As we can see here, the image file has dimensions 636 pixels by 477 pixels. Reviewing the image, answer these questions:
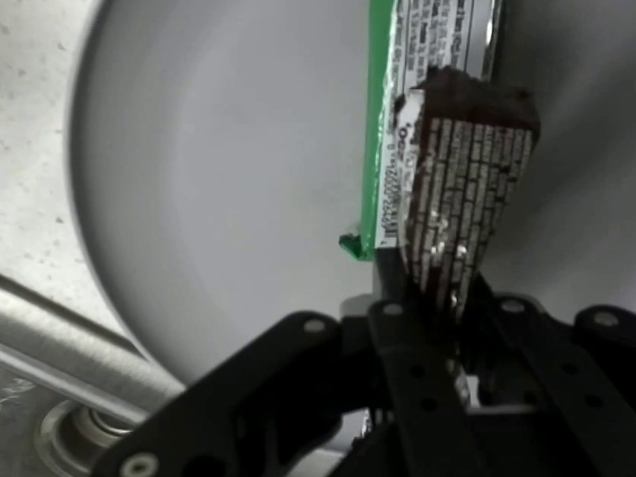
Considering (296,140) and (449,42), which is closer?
(449,42)

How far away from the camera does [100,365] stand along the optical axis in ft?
0.837

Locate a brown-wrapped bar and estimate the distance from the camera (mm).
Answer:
(472, 179), 126 mm

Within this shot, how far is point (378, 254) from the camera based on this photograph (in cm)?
15.8

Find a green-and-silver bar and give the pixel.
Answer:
[387,171]

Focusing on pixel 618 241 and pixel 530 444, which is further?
pixel 618 241

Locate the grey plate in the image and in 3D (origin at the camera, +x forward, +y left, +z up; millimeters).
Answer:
[210, 125], at (201, 39, 41)

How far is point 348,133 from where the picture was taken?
0.668 ft

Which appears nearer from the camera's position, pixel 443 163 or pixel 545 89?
pixel 443 163

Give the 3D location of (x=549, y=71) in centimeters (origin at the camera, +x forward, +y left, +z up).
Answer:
(19.4, -8.2, 5.9)

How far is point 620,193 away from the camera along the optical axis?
215mm

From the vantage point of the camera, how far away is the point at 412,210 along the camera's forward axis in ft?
0.430

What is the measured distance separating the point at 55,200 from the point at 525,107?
0.176 meters

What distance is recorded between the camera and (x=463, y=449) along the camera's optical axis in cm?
7.8

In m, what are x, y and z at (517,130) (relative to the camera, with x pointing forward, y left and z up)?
(0.121, -0.044, 0.024)

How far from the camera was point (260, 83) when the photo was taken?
7.65 inches

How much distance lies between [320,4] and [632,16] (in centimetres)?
10.5

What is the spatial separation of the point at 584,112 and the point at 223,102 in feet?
0.430

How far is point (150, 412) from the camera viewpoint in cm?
27.0

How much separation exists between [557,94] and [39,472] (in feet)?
1.644
